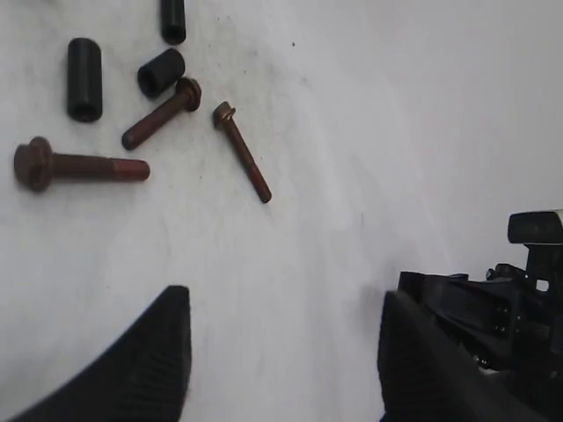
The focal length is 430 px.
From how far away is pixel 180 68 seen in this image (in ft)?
0.755

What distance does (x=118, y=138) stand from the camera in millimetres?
191

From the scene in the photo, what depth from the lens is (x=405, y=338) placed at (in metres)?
0.100

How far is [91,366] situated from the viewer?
0.082 m

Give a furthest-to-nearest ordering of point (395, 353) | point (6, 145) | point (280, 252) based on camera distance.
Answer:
point (280, 252) > point (6, 145) > point (395, 353)

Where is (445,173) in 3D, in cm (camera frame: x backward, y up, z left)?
(-61.7, 2.7, -23.1)

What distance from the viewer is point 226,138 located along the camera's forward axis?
26.0 centimetres

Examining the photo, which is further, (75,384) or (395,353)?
(395,353)

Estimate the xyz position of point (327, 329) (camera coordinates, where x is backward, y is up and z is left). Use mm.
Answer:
(-282, -89, -30)

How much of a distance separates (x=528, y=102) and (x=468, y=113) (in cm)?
7.2

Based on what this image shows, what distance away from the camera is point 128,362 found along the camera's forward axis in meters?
0.083

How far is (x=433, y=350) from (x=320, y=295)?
20.3cm

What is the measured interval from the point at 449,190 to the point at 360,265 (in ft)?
1.036

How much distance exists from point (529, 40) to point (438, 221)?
267 mm

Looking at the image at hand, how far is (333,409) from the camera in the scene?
25.5 cm

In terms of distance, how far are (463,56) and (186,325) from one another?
608 millimetres

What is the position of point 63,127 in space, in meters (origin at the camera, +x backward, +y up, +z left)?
(-0.172, 0.026, 0.086)

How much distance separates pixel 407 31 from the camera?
63.2 cm

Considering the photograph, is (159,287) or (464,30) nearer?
(159,287)

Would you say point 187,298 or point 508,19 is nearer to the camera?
point 187,298

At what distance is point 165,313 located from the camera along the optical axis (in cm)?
10.0

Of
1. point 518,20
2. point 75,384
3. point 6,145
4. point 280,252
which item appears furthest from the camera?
point 518,20

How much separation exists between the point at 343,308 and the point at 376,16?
1.617ft
